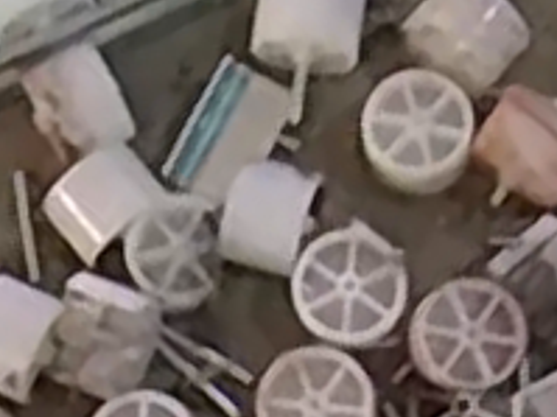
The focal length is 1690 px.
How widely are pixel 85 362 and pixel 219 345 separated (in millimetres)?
48

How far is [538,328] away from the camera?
523 millimetres

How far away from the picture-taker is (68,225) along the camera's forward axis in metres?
0.54

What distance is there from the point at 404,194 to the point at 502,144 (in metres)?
0.04

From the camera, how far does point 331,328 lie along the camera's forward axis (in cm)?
52.0

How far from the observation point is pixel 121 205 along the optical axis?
544 mm

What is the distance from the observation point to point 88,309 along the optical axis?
20.43 inches

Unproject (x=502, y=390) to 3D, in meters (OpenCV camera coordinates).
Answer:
(0.068, 0.056, 0.512)

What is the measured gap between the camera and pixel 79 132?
53.4 centimetres

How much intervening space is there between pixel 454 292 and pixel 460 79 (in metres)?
0.07

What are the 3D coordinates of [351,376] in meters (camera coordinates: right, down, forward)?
(0.022, 0.051, 0.516)

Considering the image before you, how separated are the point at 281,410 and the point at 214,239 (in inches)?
2.30

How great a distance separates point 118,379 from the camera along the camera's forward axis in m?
0.52

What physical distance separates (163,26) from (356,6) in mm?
66

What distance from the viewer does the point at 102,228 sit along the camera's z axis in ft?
1.78

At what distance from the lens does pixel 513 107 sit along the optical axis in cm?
52.8

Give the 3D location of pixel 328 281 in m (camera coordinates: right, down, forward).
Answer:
(0.016, 0.023, 0.527)

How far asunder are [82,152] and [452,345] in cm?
13.1
